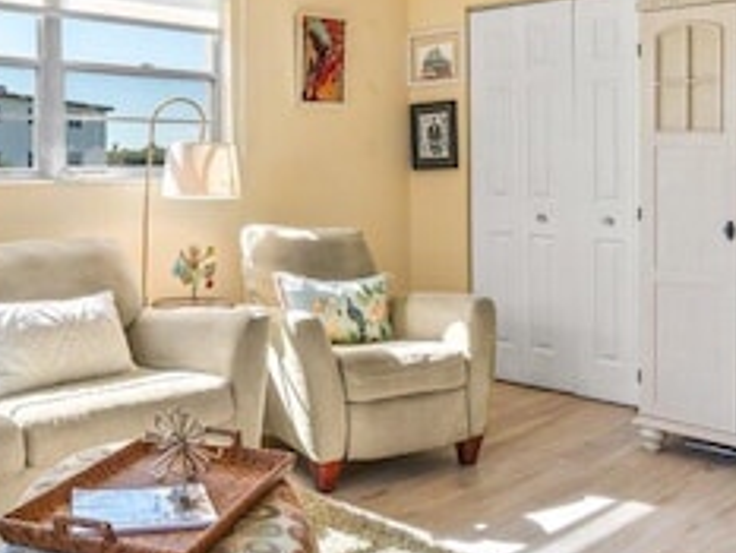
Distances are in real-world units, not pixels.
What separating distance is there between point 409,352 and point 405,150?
77.9 inches

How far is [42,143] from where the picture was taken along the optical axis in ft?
12.1

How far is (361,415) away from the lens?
3.58m

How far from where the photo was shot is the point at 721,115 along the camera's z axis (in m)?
3.84

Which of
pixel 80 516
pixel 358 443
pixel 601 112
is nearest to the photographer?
pixel 80 516

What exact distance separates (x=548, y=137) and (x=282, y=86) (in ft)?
4.58

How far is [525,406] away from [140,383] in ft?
7.30

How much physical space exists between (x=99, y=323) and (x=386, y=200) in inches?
94.2

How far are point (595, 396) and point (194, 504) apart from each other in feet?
10.6

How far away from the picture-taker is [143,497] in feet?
6.63

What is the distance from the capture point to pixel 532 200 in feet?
16.2

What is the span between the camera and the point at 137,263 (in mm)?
4024

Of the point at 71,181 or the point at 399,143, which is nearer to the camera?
the point at 71,181

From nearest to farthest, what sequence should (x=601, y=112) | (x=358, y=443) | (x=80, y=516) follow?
(x=80, y=516), (x=358, y=443), (x=601, y=112)

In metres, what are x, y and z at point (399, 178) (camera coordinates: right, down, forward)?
(0.16, -0.58, 5.37)

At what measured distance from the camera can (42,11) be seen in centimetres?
359

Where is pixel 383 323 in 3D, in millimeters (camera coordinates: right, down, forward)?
(48, 186, 3994)

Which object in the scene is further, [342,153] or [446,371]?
[342,153]

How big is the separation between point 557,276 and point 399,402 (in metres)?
1.61

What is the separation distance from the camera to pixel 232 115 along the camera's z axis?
4.35m

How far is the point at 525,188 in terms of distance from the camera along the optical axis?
4950 mm

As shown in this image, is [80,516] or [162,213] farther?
[162,213]

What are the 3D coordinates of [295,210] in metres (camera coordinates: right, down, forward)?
(-0.39, -0.35, 4.72)
